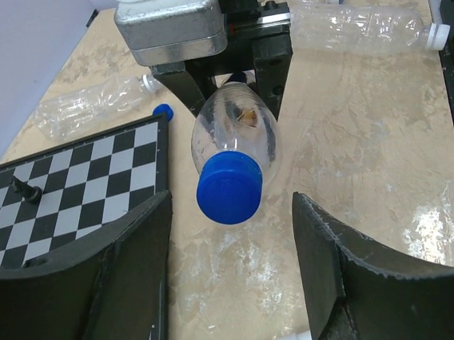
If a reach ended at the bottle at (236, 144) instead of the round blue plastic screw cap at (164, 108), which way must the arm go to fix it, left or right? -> left
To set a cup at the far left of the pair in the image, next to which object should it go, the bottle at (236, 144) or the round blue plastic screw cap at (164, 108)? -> the round blue plastic screw cap
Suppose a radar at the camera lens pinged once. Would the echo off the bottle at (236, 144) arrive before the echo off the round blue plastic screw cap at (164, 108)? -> yes
